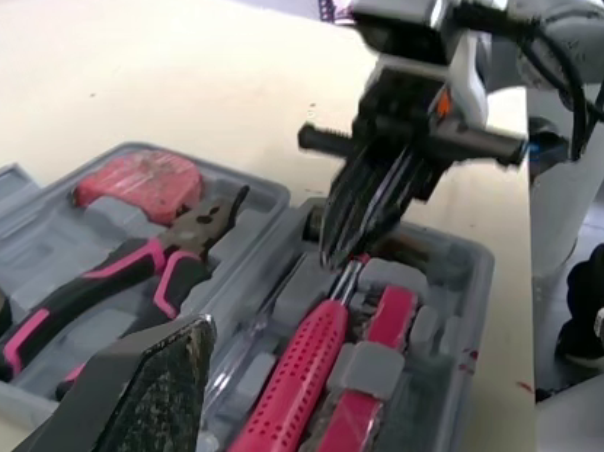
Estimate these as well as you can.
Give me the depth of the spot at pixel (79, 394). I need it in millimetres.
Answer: Approximately 70 millimetres.
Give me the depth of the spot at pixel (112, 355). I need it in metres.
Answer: Approximately 0.077 metres.
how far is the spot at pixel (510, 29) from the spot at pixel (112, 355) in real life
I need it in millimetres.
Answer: Approximately 200 millimetres.
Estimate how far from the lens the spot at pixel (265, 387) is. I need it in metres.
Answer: Approximately 0.233 metres.
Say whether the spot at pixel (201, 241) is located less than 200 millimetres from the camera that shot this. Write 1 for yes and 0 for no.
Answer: 0
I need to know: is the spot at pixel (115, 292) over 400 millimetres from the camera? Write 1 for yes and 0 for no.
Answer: 0
